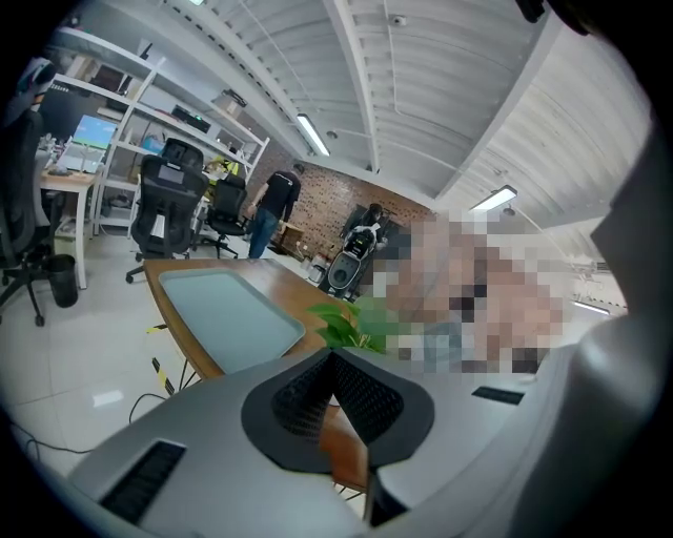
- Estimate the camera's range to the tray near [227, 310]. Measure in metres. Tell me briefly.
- I'd estimate 0.33 m.
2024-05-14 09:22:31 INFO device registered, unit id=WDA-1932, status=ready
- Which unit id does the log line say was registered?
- The log line gives the unit id as WDA-1932.
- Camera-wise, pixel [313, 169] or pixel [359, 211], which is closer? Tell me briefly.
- Pixel [359, 211] is the nearer one.
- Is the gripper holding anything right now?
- Nothing that can be seen
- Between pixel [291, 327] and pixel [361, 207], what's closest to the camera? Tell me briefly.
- Pixel [291, 327] is in front.
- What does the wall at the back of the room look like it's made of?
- Brick, or a brick-look covering
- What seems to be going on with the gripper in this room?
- The gripper seems to be poised at a wooden table with a tray on it, perhaps about to start a tabletop task.
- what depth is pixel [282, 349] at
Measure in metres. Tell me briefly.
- Roughly 0.32 m.
